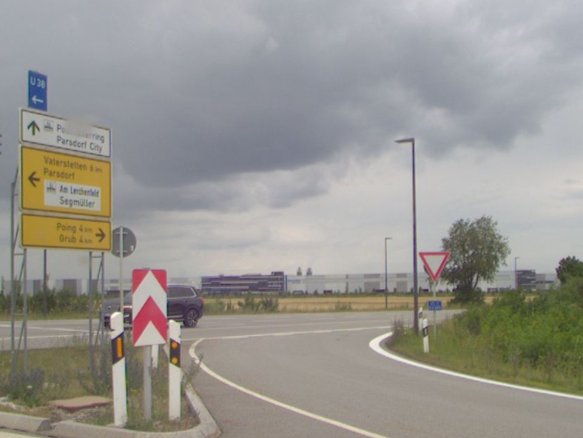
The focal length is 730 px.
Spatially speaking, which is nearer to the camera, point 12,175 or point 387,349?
point 12,175

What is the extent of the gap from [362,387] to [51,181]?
638 centimetres

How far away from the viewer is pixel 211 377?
1220cm

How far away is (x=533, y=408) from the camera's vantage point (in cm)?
1002

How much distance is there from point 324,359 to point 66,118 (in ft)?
27.8

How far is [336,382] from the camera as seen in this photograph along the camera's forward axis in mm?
12354

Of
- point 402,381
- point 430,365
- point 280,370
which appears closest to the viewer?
point 402,381

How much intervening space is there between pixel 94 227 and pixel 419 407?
6988 mm

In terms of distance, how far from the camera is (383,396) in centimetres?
1068

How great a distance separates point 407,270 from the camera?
87.2 ft

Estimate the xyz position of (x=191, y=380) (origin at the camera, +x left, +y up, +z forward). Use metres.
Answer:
(1.34, -2.07, 9.54)

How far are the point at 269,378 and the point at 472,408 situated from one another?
4.07 m

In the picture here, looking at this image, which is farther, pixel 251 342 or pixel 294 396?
pixel 251 342

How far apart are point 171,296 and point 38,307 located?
38.3 m

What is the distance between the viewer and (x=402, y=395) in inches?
433

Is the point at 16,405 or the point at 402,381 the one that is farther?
the point at 402,381

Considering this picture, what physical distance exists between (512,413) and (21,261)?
8090mm

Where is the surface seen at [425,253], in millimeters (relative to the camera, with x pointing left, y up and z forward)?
(-4840, -1227, 26478)

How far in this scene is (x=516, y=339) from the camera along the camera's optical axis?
64.9 ft

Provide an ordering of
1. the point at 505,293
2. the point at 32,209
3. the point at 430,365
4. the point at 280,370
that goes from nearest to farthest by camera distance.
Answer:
1. the point at 32,209
2. the point at 280,370
3. the point at 430,365
4. the point at 505,293

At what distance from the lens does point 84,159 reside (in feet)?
43.8

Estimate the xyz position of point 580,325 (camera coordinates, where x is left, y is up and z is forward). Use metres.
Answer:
(-8.97, -3.20, 22.87)

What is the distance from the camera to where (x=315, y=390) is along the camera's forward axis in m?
11.1
